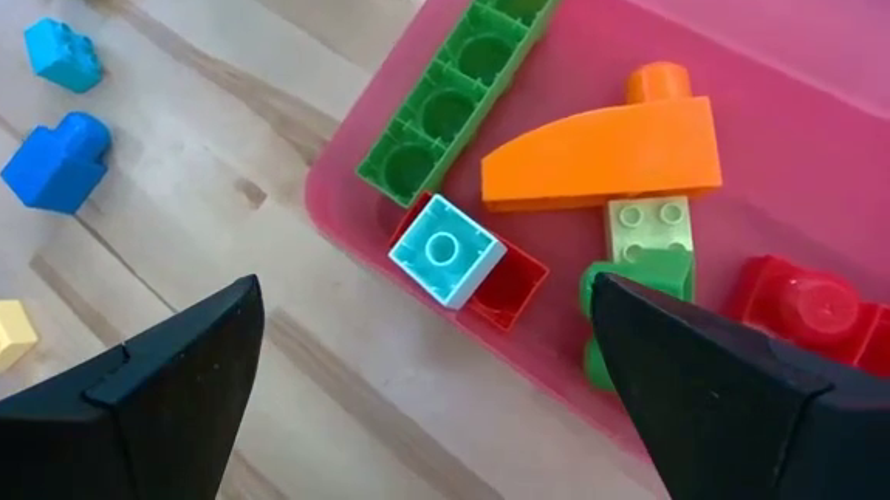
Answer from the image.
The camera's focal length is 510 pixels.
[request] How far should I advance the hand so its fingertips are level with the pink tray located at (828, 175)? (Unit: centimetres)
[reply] ~11.7 cm
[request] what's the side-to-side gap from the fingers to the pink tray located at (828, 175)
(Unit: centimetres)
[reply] right: 18.2 cm
